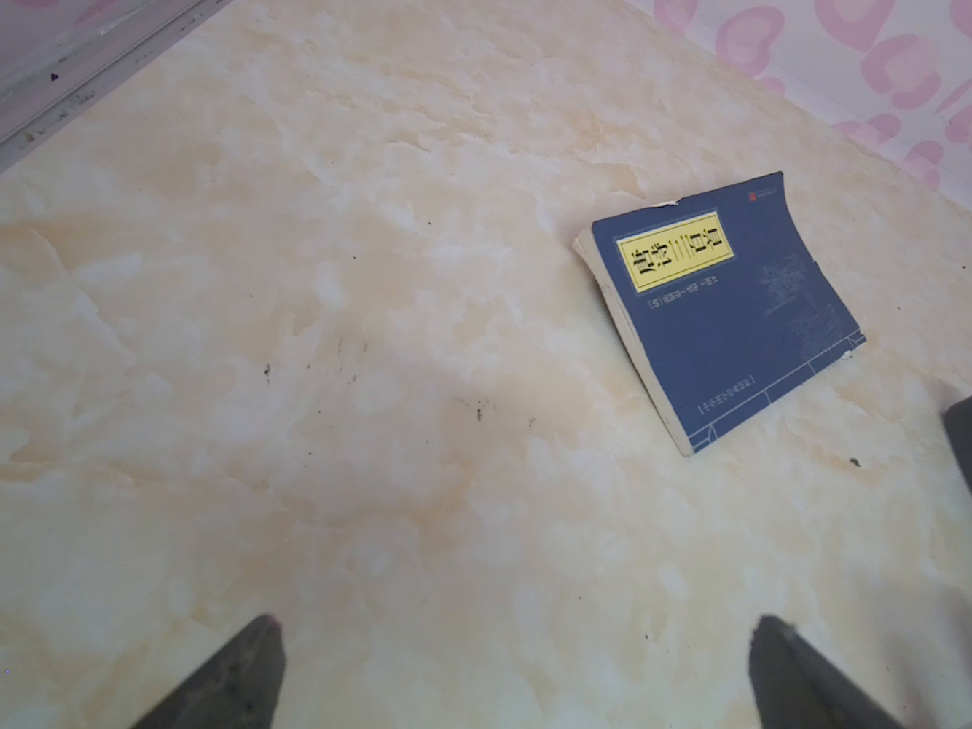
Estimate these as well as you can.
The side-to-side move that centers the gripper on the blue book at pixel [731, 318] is 137 mm right.
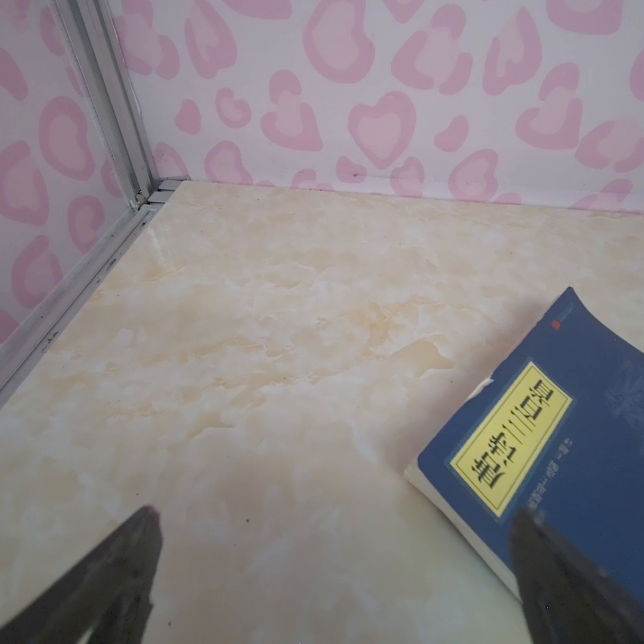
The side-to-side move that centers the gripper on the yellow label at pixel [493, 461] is 84 mm right.
